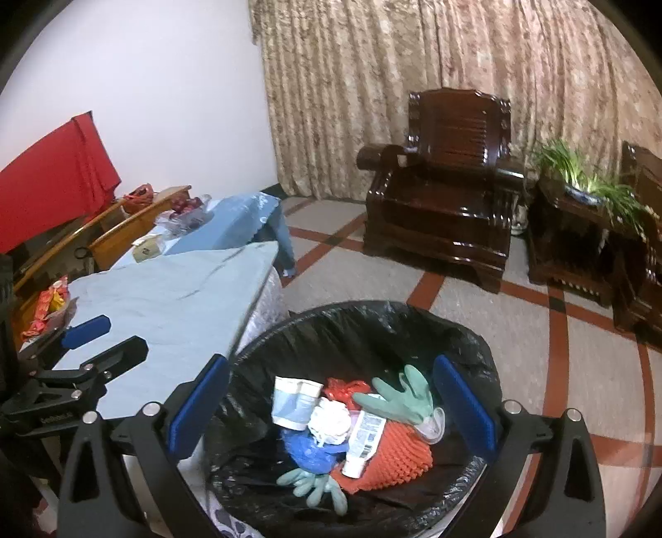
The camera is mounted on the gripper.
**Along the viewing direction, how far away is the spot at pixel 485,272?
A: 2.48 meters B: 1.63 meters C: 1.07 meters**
C

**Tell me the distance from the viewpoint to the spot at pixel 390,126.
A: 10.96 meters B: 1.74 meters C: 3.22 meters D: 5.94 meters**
B

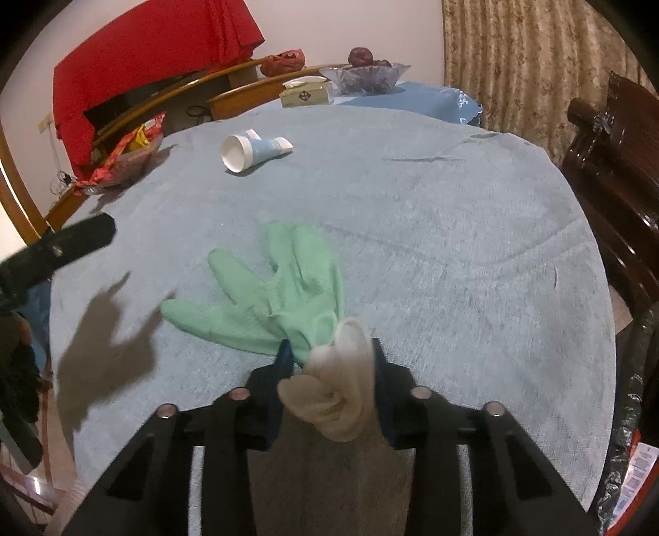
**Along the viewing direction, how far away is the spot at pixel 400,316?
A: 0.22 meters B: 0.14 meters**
B

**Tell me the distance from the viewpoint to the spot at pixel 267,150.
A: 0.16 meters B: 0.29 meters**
B

